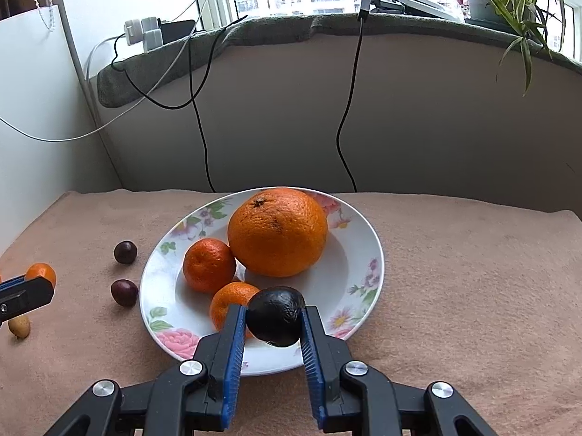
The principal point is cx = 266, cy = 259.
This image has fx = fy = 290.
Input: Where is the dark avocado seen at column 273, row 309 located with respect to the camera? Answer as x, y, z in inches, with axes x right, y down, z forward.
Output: (0.1, 1.1, 4.5)
